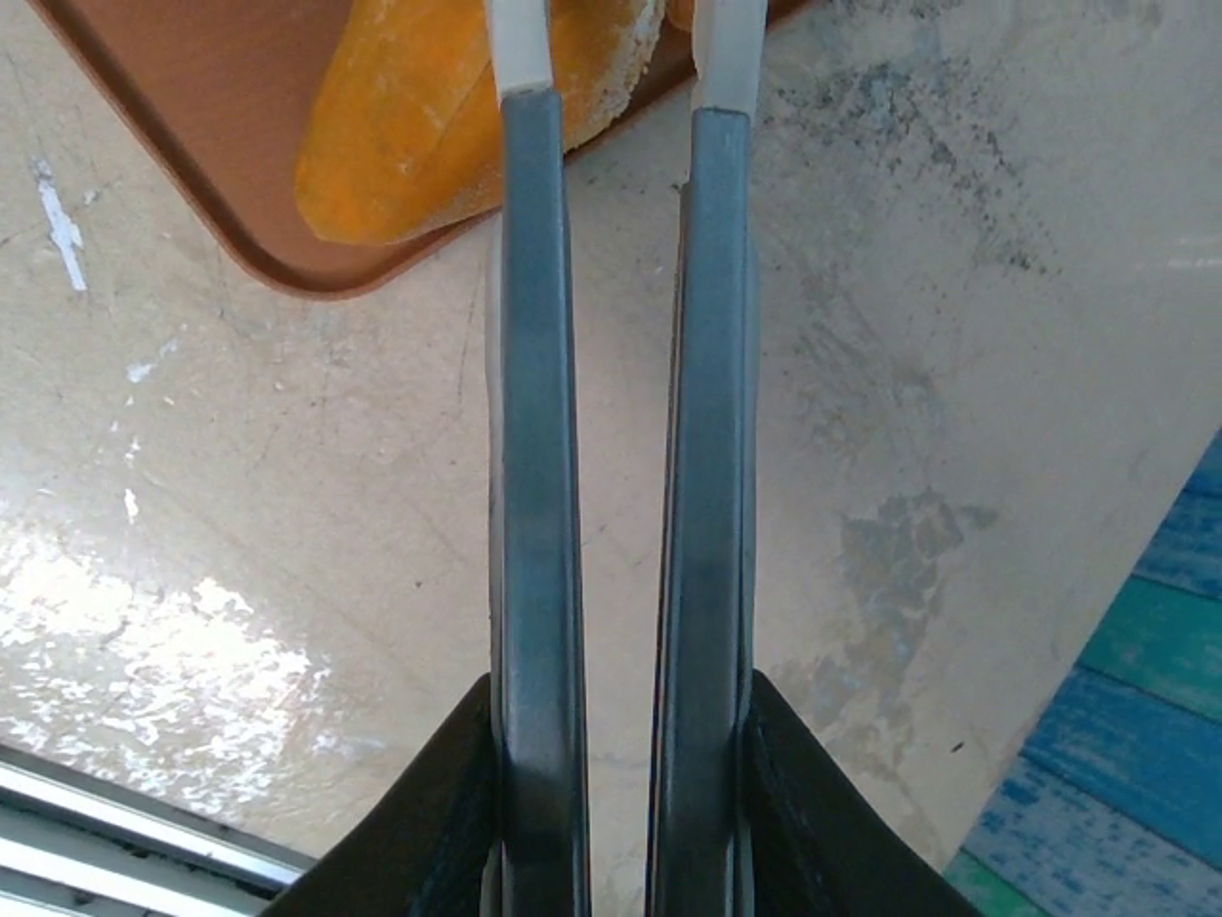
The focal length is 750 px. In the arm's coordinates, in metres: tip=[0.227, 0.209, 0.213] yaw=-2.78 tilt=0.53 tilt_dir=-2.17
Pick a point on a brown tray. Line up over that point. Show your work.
Brown tray: at (214, 81)
Where the gripper would land: (384, 451)
Offset right in the image ≈ -0.044 m
Offset up in the image ≈ 0.124 m
Image right, in the arm's axes = (cos(yaw), sin(yaw)) = (cos(-2.78), sin(-2.78)) = (-0.935, -0.354)
Image up, in the arm's axes = (-sin(yaw), cos(yaw)) = (0.354, -0.935)
Move = offset right × image right + offset up × image up = -0.044 × (-0.935, -0.354) + 0.124 × (0.354, -0.935) = (0.085, -0.100) m
New position = tip + move = (0.227, 0.209) + (0.085, -0.100) = (0.312, 0.109) m
Length of the move = √(0.085² + (-0.100)²) = 0.131 m
Lined up already (within 0.02 m)? 0.131 ≥ 0.02, so no
